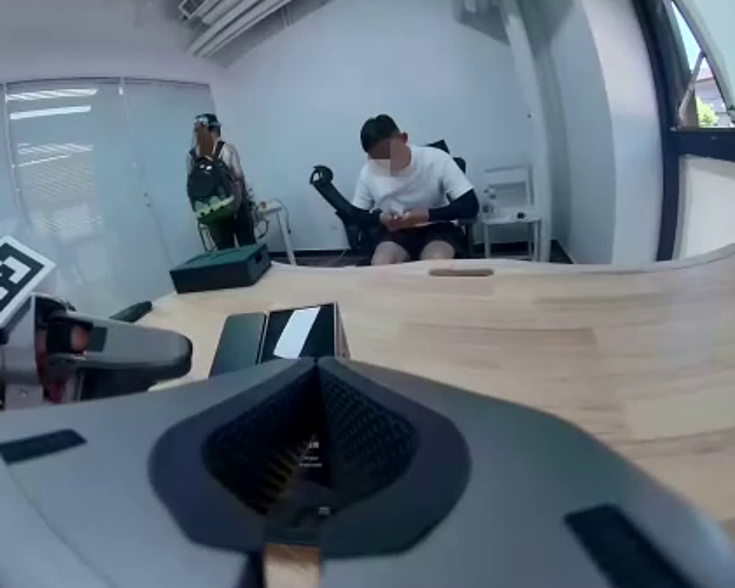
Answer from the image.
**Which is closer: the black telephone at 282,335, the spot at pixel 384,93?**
black telephone at 282,335

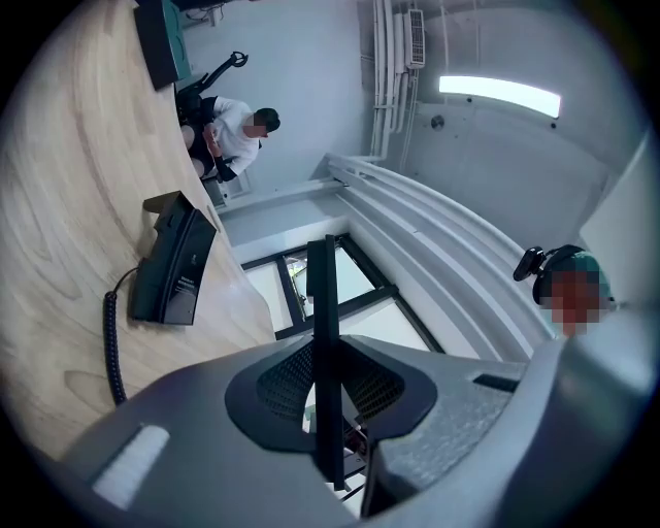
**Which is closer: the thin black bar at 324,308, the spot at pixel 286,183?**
thin black bar at 324,308

